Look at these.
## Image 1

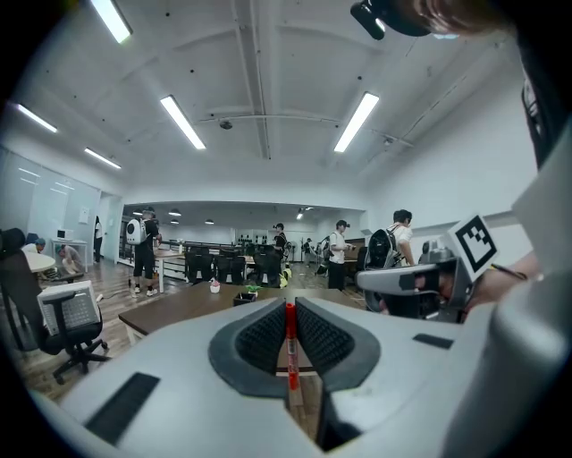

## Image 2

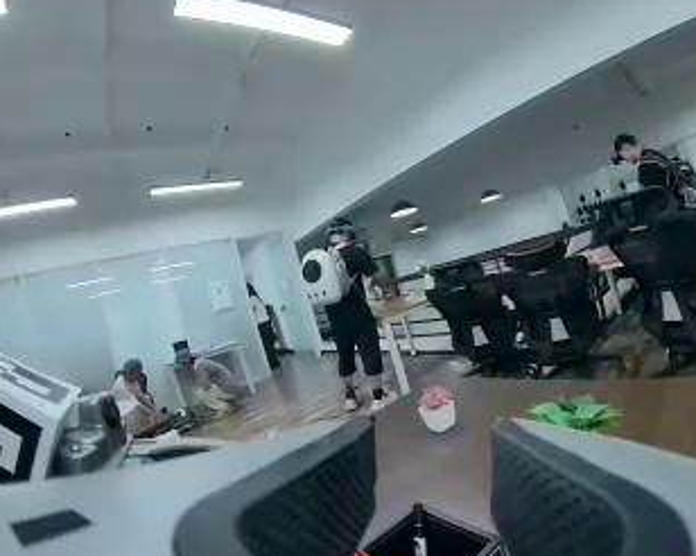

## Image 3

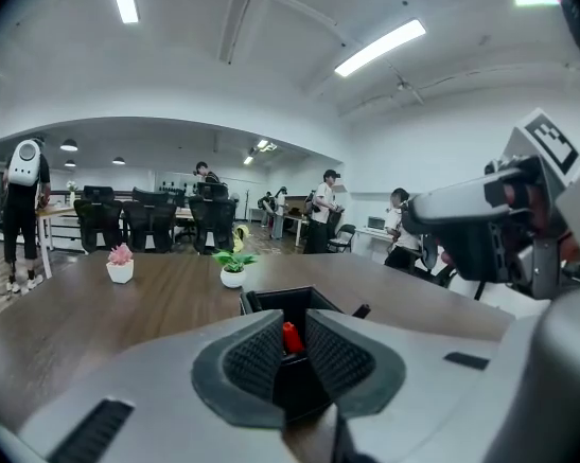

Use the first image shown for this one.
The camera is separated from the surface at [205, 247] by two hundred eighteen centimetres.
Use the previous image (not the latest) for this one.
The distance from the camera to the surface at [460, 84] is two hundred eighty-three centimetres.
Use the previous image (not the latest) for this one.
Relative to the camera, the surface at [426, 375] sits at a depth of three hundred thirty-three centimetres.
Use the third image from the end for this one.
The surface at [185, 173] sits three hundred thirty centimetres from the camera.
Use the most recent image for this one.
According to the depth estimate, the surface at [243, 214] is four hundred ninety-nine centimetres from the camera.
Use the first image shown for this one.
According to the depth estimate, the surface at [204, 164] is three hundred thirty-four centimetres from the camera.
